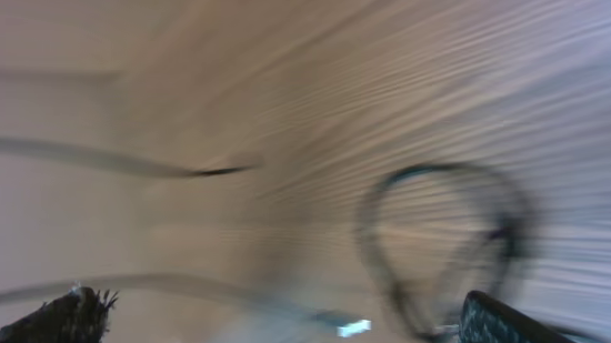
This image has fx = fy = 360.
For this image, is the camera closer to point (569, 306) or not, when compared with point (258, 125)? Yes
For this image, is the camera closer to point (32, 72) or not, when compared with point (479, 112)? No
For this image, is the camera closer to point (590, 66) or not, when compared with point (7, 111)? Yes
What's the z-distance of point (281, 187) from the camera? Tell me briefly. About 49.4 centimetres.
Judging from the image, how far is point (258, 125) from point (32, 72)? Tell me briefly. About 59.2 centimetres.
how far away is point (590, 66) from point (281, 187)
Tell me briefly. Around 34.4 centimetres, point to point.
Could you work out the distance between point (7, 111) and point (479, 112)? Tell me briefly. Estimated: 91.4 centimetres.
